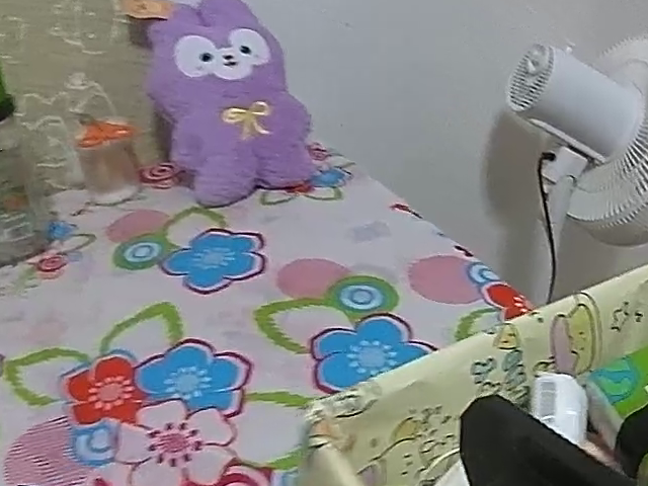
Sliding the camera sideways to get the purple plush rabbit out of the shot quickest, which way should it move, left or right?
right
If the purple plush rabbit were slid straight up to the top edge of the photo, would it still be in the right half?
no
